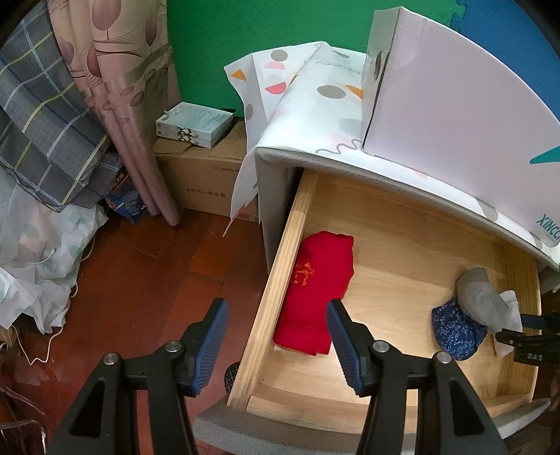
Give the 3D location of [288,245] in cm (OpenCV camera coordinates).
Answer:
(0.7, 1.5, 18.6)

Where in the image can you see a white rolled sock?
(513,307)

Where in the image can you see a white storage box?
[463,100]

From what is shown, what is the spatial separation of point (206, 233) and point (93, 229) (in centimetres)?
40.1

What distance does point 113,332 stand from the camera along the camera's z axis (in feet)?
1.517

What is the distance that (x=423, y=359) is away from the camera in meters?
0.063

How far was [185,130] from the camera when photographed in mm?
481

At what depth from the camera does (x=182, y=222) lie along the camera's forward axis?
0.647 m

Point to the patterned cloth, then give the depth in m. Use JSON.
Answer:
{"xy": [317, 100], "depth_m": 0.193}

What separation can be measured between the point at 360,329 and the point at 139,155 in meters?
0.469

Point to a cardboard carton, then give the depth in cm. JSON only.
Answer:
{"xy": [203, 176], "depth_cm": 52.4}

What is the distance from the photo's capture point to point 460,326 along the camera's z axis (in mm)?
176

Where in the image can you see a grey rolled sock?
[481, 301]

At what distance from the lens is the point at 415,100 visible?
0.104 m

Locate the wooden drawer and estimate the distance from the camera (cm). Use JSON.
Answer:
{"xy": [276, 282], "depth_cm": 16.9}

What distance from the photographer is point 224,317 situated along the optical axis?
98 mm

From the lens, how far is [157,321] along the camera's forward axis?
0.494 meters

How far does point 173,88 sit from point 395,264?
2.113 ft

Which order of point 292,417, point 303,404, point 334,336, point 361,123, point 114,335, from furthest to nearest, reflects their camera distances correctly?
point 114,335, point 361,123, point 303,404, point 292,417, point 334,336

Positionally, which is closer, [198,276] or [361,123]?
[361,123]

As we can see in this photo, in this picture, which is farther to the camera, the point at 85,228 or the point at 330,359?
the point at 85,228

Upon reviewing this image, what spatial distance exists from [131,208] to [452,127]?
30.88 inches

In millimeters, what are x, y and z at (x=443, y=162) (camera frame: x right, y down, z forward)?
(122, -50, 130)
